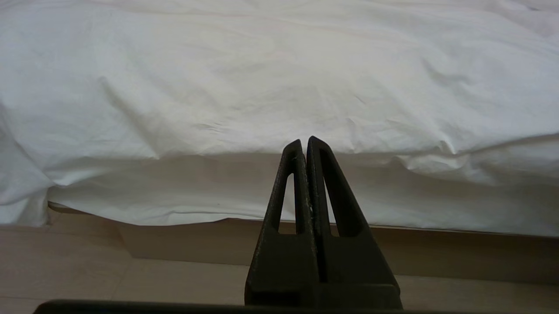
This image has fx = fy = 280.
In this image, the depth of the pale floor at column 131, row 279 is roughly 78.3 centimetres.
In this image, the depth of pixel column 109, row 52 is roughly 40.3 centimetres.
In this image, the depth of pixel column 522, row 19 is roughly 47.0 centimetres.
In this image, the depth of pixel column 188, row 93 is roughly 39.5 centimetres.
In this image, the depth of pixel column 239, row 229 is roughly 70.2 centimetres.
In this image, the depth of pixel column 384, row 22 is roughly 47.8 centimetres.
